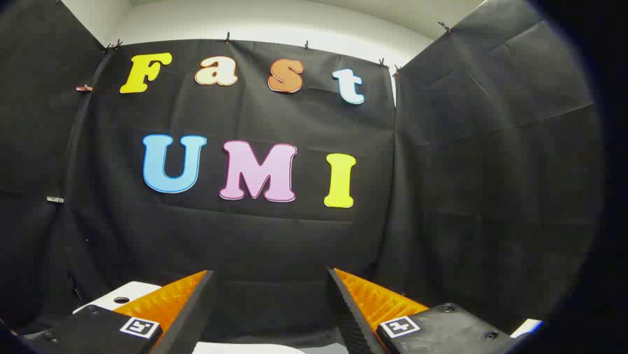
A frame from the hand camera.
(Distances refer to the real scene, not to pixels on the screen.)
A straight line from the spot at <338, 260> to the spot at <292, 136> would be 75.7 centimetres long.
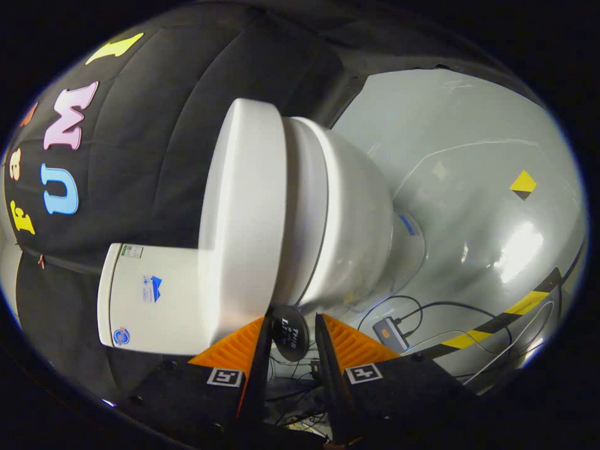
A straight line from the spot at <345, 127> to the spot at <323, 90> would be 21.6 centimetres long.
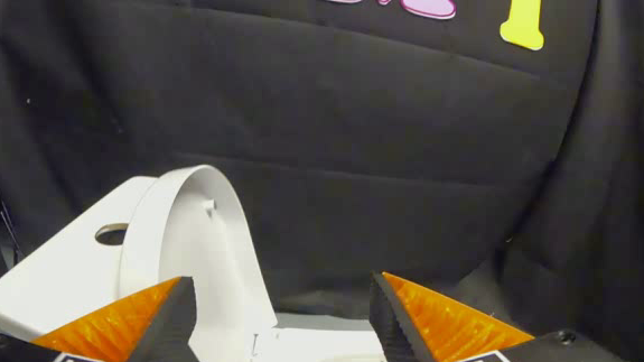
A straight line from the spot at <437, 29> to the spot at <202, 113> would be 61.8 centimetres long.
